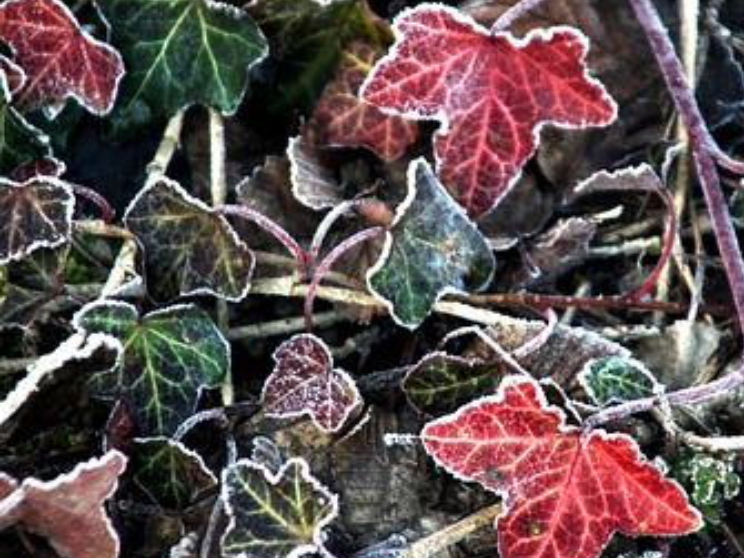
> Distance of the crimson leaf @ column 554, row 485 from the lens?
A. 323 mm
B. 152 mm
A.
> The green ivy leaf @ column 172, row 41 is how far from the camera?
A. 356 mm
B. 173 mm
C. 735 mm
A.
